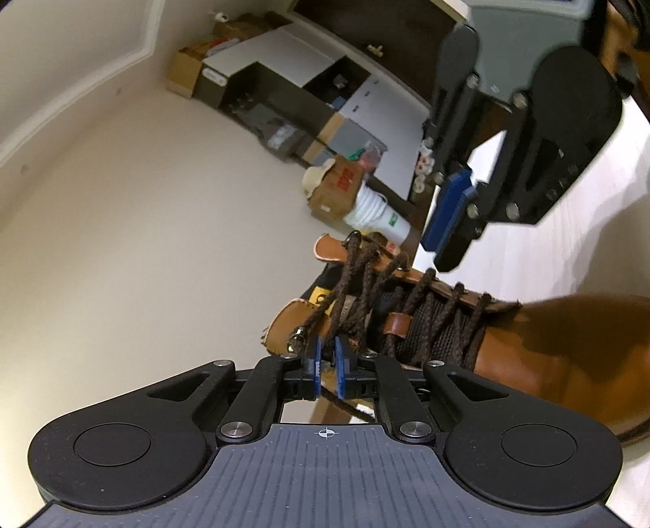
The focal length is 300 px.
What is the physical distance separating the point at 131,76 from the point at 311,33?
2031 millimetres

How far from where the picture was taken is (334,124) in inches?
93.36

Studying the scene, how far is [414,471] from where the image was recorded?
0.049m

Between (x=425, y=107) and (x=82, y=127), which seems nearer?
(x=82, y=127)

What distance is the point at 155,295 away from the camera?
1.489m

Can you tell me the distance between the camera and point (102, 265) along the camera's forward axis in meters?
1.366

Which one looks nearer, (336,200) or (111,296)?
(111,296)

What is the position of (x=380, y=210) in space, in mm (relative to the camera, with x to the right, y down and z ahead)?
(398, -354, 2137)

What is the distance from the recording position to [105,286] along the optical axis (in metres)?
1.341

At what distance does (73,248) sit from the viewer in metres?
1.286

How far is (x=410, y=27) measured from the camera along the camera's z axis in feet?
7.870

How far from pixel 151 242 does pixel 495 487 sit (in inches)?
73.06

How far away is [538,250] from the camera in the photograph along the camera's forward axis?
39.1cm

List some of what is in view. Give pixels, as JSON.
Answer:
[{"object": "lace", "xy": [346, 293]}]

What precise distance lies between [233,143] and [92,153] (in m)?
1.070

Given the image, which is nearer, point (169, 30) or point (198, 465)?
point (198, 465)

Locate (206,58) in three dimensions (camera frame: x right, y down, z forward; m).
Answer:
(-0.927, -1.582, 1.889)

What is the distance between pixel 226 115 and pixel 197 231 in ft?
3.548
